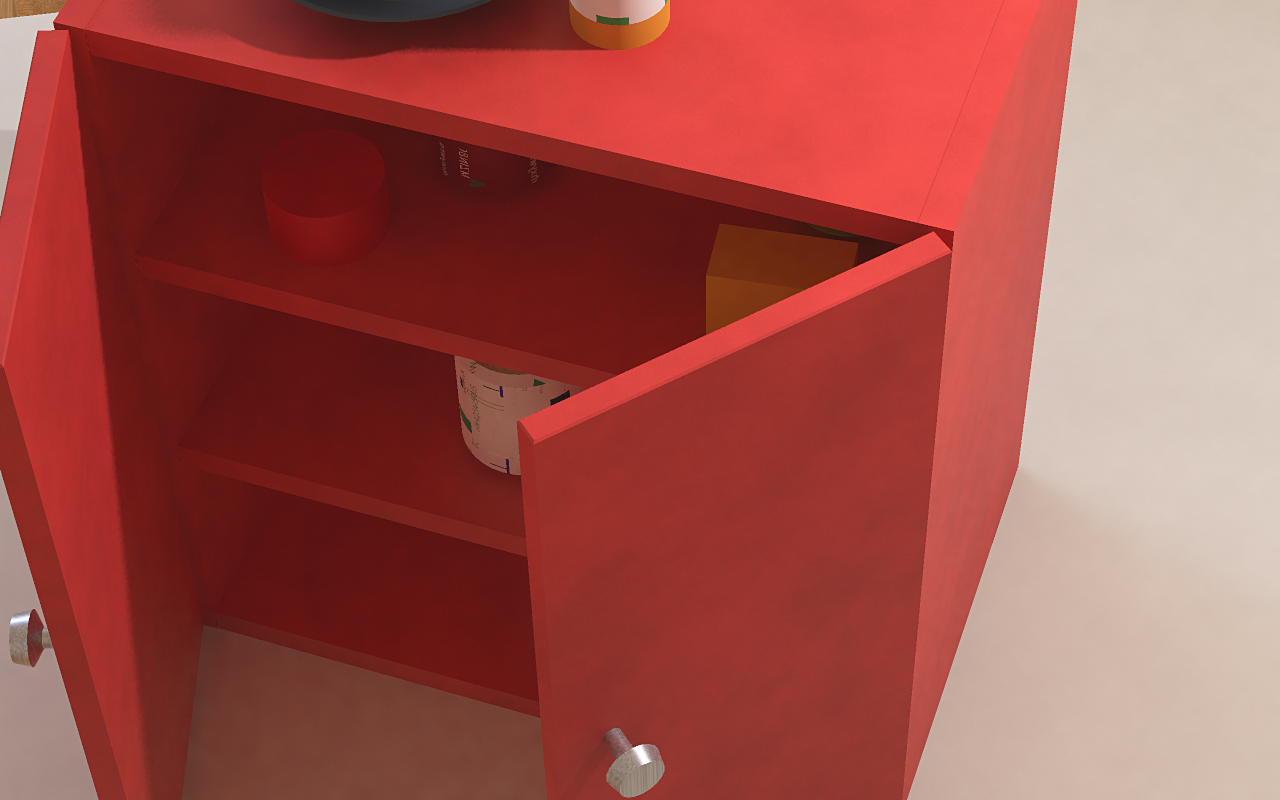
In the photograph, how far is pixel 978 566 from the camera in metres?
1.68

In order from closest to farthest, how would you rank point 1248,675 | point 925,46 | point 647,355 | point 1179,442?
point 925,46, point 647,355, point 1248,675, point 1179,442

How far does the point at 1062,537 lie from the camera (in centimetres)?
172.2

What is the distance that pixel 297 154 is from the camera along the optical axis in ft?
4.73

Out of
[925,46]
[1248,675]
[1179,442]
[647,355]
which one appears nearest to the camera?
[925,46]

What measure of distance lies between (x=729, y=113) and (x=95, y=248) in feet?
1.04

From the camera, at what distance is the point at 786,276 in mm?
1362

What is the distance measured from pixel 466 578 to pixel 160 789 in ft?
0.76

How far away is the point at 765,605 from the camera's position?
135.5cm

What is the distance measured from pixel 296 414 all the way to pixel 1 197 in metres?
0.43

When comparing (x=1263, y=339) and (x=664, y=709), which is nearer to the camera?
(x=664, y=709)

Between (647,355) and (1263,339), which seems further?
(1263,339)

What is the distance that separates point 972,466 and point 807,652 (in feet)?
0.57

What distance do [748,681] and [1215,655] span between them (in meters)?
0.39

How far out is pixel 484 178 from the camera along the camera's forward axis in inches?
57.36

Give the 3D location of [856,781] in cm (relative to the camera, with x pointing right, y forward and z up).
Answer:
(11.2, 152.4, -19.8)

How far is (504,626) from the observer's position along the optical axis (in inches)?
65.72

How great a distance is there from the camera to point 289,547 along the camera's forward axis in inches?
67.26

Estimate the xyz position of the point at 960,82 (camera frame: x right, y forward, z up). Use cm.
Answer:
(14.2, 130.2, 14.0)

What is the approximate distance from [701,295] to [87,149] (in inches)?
11.80

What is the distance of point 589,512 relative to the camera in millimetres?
1228

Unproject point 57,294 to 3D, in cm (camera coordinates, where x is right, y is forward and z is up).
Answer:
(-25.9, 130.9, 4.7)
